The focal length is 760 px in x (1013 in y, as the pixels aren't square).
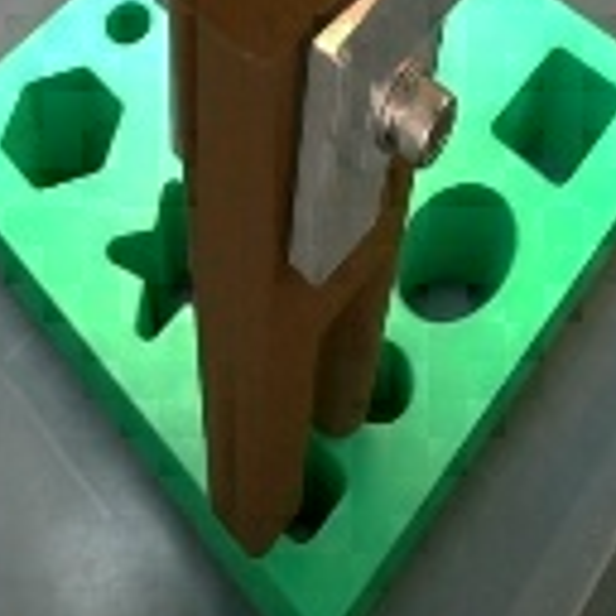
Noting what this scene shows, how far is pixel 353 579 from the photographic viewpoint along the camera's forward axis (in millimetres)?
237

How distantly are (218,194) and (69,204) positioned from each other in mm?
169

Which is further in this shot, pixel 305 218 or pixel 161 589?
pixel 161 589

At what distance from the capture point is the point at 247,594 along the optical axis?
27.2 cm

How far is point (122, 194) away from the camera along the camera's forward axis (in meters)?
0.294

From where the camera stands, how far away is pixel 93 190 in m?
0.294

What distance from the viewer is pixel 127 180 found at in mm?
297

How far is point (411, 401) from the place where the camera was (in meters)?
0.264

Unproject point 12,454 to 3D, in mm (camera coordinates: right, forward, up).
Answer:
(-122, 300, -46)

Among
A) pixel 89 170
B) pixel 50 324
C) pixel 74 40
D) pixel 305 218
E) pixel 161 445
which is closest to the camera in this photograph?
pixel 305 218

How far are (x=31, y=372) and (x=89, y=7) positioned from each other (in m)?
0.128

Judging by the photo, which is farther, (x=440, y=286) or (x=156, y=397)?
(x=440, y=286)

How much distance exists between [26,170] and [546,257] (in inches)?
8.63

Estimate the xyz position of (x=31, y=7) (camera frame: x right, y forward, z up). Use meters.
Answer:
(-0.155, 0.409, 0.127)

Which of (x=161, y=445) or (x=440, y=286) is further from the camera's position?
(x=440, y=286)

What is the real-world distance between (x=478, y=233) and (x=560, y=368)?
2.19 inches

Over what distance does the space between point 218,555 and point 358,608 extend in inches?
2.24

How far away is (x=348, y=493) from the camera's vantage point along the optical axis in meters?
0.249

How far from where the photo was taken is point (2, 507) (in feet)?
0.954

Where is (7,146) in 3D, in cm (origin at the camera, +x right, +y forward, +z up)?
(-12.8, 30.9, 5.2)

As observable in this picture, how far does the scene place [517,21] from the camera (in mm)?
340

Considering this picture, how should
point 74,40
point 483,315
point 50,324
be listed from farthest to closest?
point 74,40 > point 50,324 > point 483,315

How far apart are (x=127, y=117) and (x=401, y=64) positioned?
0.213m
